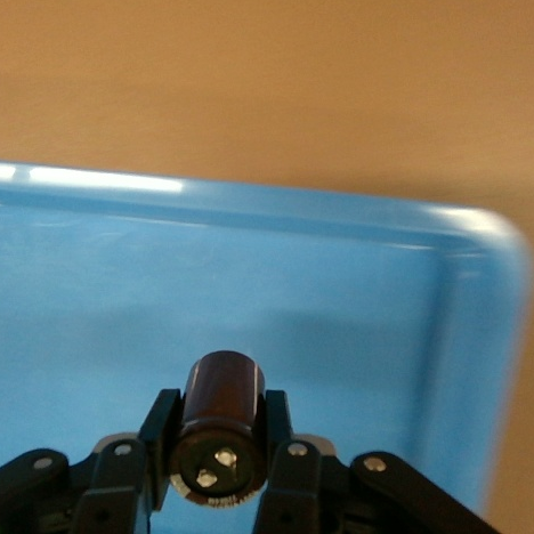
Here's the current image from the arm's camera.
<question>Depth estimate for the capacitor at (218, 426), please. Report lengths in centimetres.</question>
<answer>Roughly 12.3 cm from the viewpoint.</answer>
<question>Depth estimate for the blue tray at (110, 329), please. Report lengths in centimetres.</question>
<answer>Roughly 25.3 cm from the viewpoint.</answer>
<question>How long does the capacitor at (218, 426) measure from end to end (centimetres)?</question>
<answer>Maybe 5.0 cm.</answer>
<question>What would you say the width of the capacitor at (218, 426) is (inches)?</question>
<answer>I'd say 1.0 in.</answer>
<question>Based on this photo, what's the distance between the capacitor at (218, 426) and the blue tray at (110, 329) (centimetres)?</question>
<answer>Looks like 14.8 cm.</answer>
